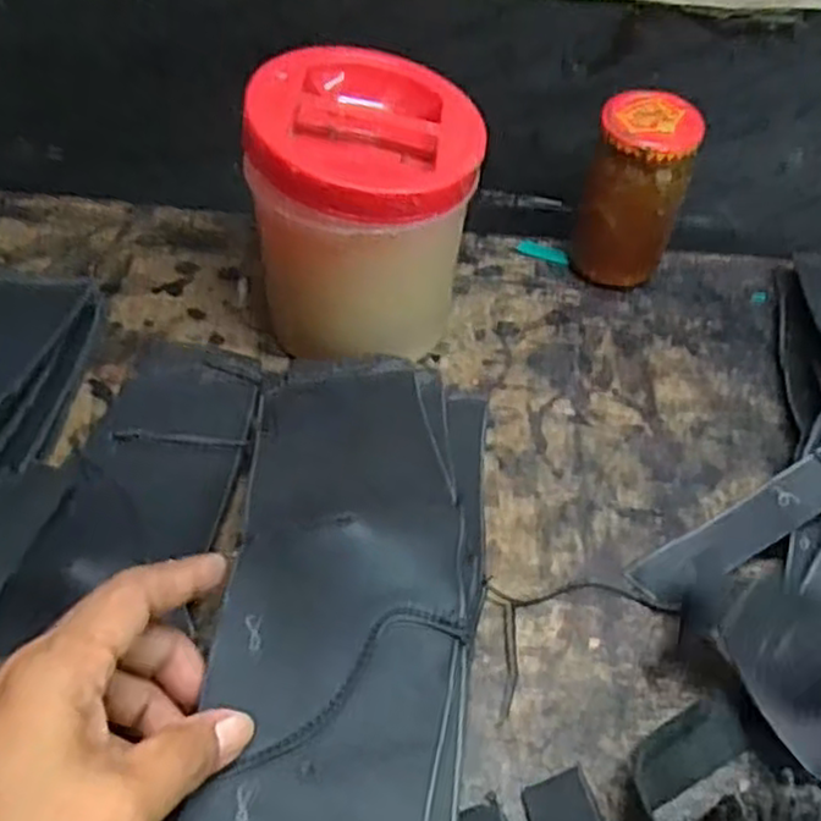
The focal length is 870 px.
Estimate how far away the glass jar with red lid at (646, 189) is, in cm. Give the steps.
Edge pixels: (660, 90), (611, 288)
Actual size ≈ 12.9 cm
Apparent size = √((660 − 611)² + (288 − 90)²) = 204 px
Depth = focal length × actual size ÷ apparent size = 870 × 12.9 ÷ 204 = 55.0 cm
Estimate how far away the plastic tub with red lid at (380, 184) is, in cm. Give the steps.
Edge pixels: (359, 48), (359, 357)
Actual size ≈ 17.3 cm
Apparent size = 357 − 48 = 309 px
Depth = focal length × actual size ÷ apparent size = 870 × 17.3 ÷ 309 = 48.7 cm
